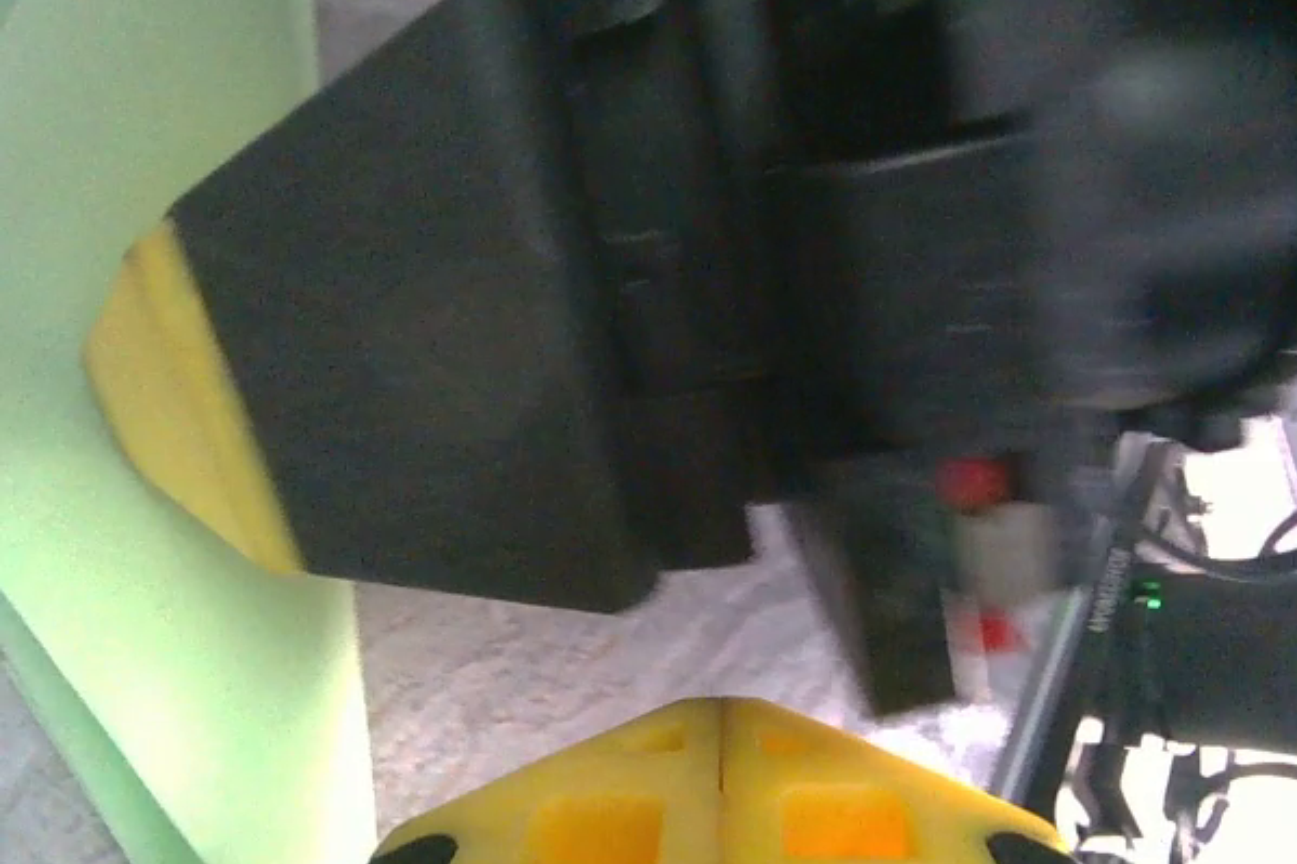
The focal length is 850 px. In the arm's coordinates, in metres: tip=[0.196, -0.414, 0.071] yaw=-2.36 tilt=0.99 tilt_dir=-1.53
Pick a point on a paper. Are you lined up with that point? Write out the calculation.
Paper: pixel (152, 167)
Going straight down, the gripper lands at: (453, 708)
Gap right in the image ≈ -0.051 m
Gap up in the image ≈ 0.072 m
Image right, in the arm's axes = (cos(yaw), sin(yaw)) = (cos(-2.36), sin(-2.36)) = (-0.710, -0.704)
Image up, in the arm's axes = (-sin(yaw), cos(yaw)) = (0.704, -0.710)
Move = gap right × image right + gap up × image up = -0.051 × (-0.710, -0.704) + 0.072 × (0.704, -0.710) = (0.087, -0.015) m
Goal = tip + move = (0.196, -0.414) + (0.087, -0.015) = (0.283, -0.429) m
Length of the move = √(0.087² + (-0.015)²) = 0.088 m
Lined up (within 0.02 m)? 0.088 ≥ 0.02, so no
